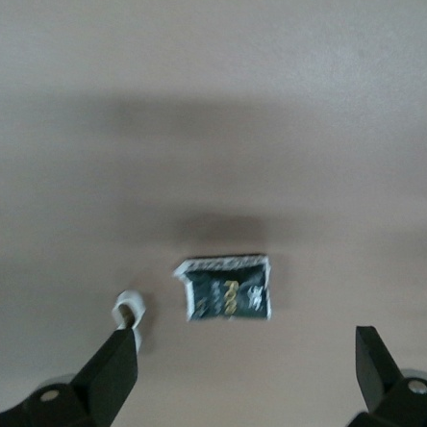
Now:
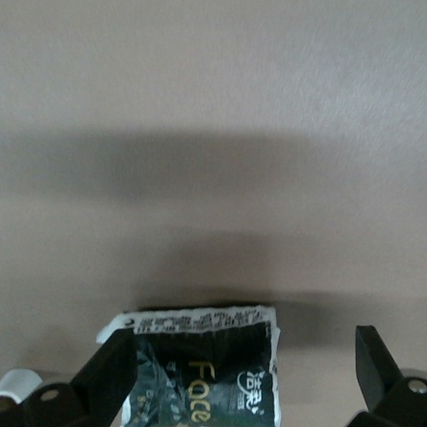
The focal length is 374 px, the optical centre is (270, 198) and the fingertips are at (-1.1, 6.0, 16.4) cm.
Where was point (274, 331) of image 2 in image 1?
[267, 268]
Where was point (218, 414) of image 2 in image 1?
[239, 309]
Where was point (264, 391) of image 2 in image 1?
[263, 297]
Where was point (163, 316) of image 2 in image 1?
[209, 261]
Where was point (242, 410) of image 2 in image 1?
[251, 307]
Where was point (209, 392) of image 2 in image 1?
[236, 296]
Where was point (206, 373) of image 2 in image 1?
[234, 287]
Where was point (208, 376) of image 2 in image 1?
[235, 288]
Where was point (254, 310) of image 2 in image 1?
[257, 257]
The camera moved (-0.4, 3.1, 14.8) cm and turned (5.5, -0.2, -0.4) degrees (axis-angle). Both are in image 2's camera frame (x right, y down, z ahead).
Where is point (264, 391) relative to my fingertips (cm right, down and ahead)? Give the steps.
Same point in image 1: (263, 297)
Lens distortion: small
Corrected for the turn = (263, 297) rotated by (-5.5, 0.2, 0.4) degrees = (263, 336)
Parallax in y = 336 - 391 = -55 px
Pixels from centre = 336 - 198 = 138 px
Depth = (focal length * move down - pixels from centre * move ahead) / parallax = (374 * 3.1 - 138 * 14.8) / (-55) = (1159.4 - 2042.4) / (-55) = -883 / (-55) = 16.1 cm
Right of the camera: about -0.3 cm
Down from the camera: about 8.5 cm
From the fingertips = (right, down, depth) - fingertips = (-0.3, 8.5, 16.1) - (-1.1, 6.0, 16.4) = (0.8, 2.5, -0.3) cm
Is that point where the fingertips would close? no
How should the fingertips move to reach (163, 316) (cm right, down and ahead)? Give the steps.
Same point in image 1: (209, 261)
Lens distortion: small
Corrected for the turn = (209, 261) rotated by (-5.5, 0.2, 0.4) degrees = (208, 298)
Parallax in x = 208 - 163 = 45 px
Pixels from centre = 208 - 270 = -62 px
Depth = (focal length * move right - pixels from centre * move ahead) / parallax = (374 * (-0.4) - (-62) * 14.8) / 45 = (-149.6 - (-917.6)) / 45 = 768 / 45 = 17.1 cm
Right of the camera: about -5.0 cm
Down from the camera: about 5.5 cm
From the fingertips = (right, down, depth) - fingertips = (-5.0, 5.5, 17.1) - (-1.1, 6.0, 16.4) = (-3.9, -0.5, 0.7) cm
Is that point where the fingertips would close? maybe
